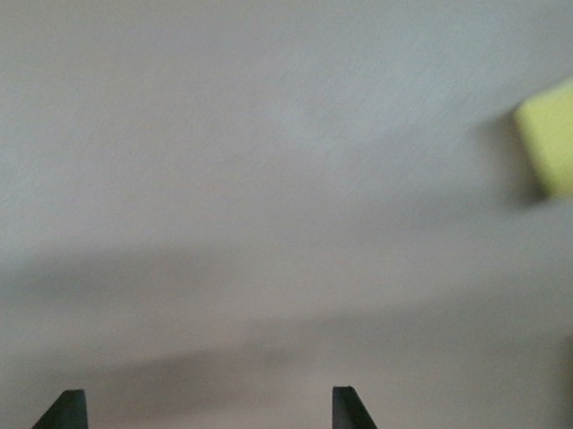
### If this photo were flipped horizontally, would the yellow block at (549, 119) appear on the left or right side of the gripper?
Left

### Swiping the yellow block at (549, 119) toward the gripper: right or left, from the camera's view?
Left

